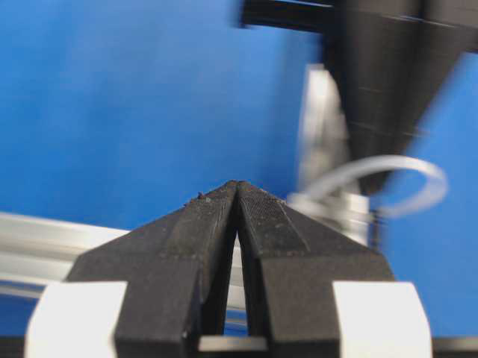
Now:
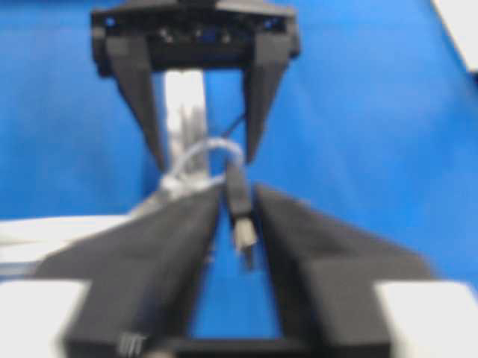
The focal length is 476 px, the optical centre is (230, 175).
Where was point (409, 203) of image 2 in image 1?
out of view
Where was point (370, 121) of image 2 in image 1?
out of view
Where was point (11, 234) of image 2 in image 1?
[65, 240]
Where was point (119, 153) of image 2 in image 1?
[234, 143]
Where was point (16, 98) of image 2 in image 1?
[111, 48]
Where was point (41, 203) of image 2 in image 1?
[117, 197]
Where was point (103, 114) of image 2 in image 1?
[219, 87]
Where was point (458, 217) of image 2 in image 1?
out of view
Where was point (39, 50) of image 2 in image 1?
out of view
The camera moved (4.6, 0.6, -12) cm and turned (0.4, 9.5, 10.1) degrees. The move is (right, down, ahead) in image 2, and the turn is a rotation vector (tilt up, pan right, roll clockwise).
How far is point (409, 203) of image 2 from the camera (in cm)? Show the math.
Same point in image 1: out of view, so can't triangulate
Depth ≈ 39.6 cm
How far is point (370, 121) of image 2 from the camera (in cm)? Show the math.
Same point in image 1: out of view, so can't triangulate
Depth ≈ 44.6 cm
